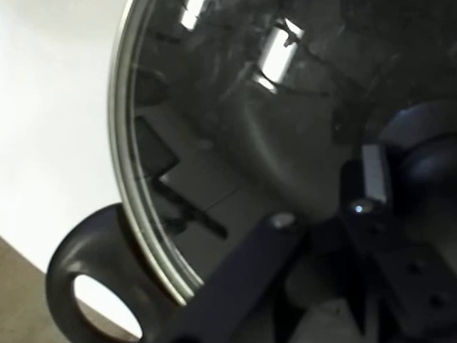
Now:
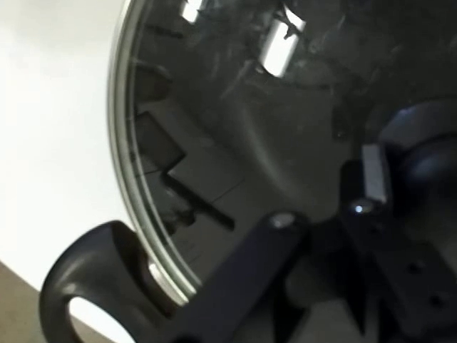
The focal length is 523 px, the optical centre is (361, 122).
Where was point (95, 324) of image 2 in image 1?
[97, 306]
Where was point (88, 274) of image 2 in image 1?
[93, 252]
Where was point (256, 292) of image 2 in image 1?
on the gripper
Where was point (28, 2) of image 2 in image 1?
out of view
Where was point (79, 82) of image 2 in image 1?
[88, 72]
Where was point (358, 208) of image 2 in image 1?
on the gripper
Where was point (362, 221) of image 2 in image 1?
on the gripper
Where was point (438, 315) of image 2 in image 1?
on the gripper
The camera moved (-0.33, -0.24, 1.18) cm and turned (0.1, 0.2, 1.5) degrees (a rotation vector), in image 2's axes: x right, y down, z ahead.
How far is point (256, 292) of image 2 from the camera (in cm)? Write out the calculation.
In image 1: it moves with the camera, so can't triangulate
Estimated depth ≈ 9.5 cm
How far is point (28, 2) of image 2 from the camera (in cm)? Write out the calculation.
In image 1: out of view, so can't triangulate
Estimated depth ≈ 29.5 cm
